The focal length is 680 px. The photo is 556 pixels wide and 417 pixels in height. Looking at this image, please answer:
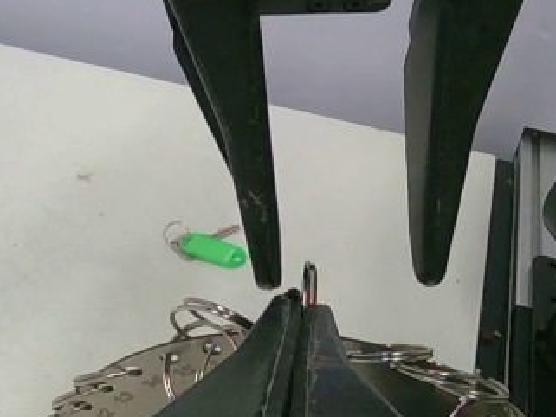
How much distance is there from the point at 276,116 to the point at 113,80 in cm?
16.6

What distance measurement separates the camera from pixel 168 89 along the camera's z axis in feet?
2.229

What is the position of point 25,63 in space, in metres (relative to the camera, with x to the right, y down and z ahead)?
(-0.250, -0.144, 0.699)

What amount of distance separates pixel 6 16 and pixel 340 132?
1.329 feet

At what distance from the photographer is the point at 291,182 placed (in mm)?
567

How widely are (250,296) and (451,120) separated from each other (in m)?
0.325

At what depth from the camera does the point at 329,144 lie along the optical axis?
62.3 cm

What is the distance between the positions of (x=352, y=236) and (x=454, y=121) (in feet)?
1.230

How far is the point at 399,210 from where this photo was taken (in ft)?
1.796

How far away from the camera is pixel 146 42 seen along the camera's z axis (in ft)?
2.424

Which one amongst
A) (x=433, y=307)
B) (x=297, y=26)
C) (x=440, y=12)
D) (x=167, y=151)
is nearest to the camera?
(x=440, y=12)

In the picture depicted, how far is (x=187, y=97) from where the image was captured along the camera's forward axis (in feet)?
2.194

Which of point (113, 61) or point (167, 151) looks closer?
point (167, 151)

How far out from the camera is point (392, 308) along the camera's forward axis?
0.453 metres

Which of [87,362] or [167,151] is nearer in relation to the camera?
[87,362]

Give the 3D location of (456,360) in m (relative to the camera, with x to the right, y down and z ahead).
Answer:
(0.113, 0.096, 0.421)

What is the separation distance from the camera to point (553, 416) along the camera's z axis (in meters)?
0.380

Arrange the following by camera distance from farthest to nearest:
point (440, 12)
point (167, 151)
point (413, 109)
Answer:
point (167, 151) > point (413, 109) > point (440, 12)

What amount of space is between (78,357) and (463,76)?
1.067 feet

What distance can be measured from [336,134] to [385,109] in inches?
3.43

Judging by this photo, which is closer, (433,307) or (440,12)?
(440,12)

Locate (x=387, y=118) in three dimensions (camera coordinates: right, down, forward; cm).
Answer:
(11.4, -9.3, 70.3)

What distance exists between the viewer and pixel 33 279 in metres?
0.451
